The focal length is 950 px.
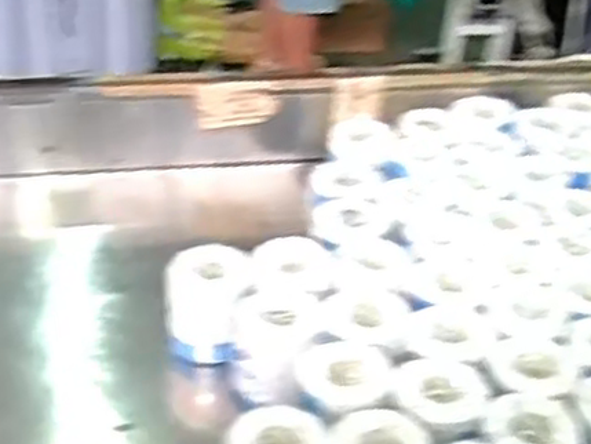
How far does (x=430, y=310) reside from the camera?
109.8cm

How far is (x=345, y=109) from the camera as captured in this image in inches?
58.02

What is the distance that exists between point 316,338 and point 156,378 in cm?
61.8

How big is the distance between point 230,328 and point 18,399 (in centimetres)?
59.9

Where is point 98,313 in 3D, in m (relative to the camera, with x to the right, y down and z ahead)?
(-0.326, 0.152, 1.582)

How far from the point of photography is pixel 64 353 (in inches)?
61.22

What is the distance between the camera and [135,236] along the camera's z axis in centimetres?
158.4

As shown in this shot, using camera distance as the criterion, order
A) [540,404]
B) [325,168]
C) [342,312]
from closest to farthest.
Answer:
1. [540,404]
2. [342,312]
3. [325,168]

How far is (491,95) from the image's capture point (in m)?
1.520

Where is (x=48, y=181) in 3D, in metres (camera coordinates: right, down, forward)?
(-0.397, -0.065, 1.542)

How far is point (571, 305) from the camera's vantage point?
3.667 ft

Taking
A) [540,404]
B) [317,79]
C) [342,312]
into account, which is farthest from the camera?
[317,79]

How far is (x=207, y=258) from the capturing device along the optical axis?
1149 millimetres

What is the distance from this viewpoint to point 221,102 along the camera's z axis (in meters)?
1.463

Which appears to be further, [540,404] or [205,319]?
[205,319]

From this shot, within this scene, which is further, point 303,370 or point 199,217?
point 199,217

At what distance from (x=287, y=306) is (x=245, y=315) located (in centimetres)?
4.8

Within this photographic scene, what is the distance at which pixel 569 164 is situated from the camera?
136.7 centimetres

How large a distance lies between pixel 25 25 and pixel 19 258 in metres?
1.470

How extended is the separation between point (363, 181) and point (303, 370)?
0.377m

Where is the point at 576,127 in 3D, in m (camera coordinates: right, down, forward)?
(0.432, -0.145, 1.457)

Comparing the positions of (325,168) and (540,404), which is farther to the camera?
(325,168)

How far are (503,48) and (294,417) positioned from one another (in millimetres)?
1861
